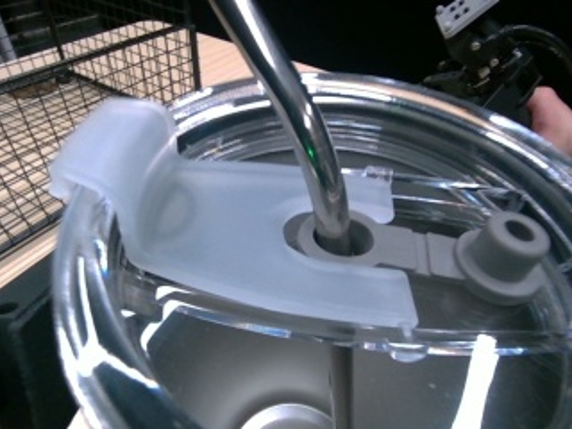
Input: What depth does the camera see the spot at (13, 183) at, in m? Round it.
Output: approx. 0.30 m
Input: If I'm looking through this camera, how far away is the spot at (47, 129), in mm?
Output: approx. 367 mm
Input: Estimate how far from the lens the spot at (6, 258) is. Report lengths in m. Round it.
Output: approx. 0.25 m
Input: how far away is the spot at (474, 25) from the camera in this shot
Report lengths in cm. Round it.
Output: approx. 29 cm
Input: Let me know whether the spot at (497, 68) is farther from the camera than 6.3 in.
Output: yes
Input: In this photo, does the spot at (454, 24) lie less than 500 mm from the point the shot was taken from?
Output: yes
